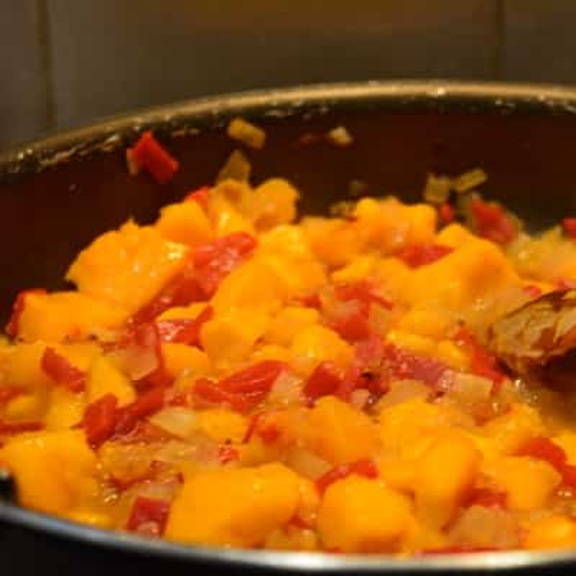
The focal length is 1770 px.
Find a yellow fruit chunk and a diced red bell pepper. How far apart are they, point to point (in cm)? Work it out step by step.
Yellow fruit chunk: at (234, 506), depth: about 35.9 cm
Diced red bell pepper: at (200, 274), depth: about 46.4 cm
Offset across the image: about 5.2 cm
Depth offset = 46.4 - 35.9 = 10.5 cm
Distance = sqrt(offset across the image^2 + depth offset^2) = sqrt(5.2^2 + 10.5^2) = 11.7 cm
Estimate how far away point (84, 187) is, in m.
0.466
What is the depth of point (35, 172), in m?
0.452
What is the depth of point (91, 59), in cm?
49.4
